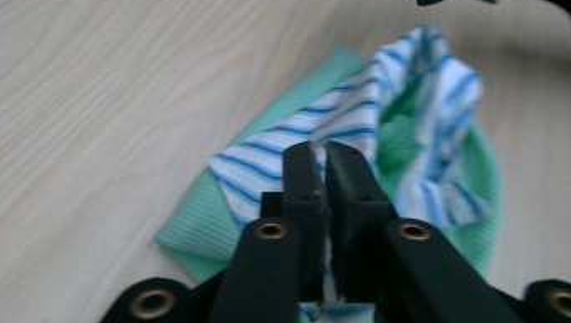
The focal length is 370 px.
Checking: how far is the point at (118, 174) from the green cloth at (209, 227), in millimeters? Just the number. 64
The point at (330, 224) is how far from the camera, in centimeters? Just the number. 8.6
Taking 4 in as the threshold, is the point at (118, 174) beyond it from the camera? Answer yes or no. yes
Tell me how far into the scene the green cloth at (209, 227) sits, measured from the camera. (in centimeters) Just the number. 16.1
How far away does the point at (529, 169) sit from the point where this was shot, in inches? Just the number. 9.0
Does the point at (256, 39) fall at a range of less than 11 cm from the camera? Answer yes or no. no
